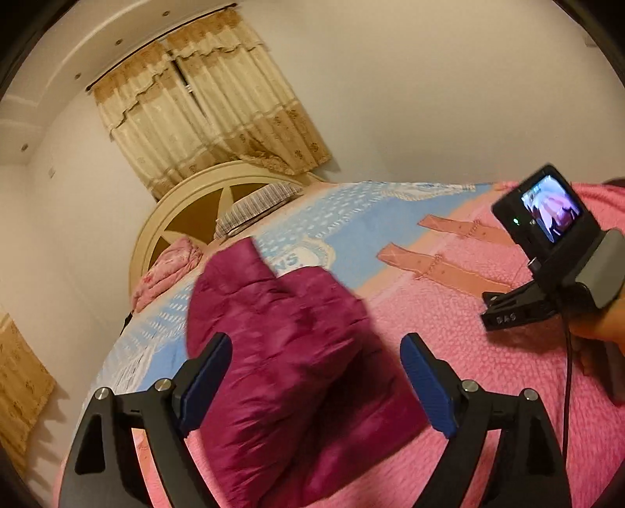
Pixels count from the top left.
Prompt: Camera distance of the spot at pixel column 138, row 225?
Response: approximately 1.47 metres

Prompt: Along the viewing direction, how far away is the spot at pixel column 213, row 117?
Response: approximately 1.40 metres

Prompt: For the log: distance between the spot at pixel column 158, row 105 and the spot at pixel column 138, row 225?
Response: approximately 0.96 metres

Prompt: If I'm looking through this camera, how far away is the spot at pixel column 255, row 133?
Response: approximately 1.54 metres

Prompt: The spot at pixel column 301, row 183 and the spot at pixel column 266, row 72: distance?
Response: approximately 0.99 metres

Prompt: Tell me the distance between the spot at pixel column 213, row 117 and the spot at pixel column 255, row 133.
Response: approximately 0.36 metres

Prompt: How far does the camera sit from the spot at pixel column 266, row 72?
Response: approximately 1.37 metres

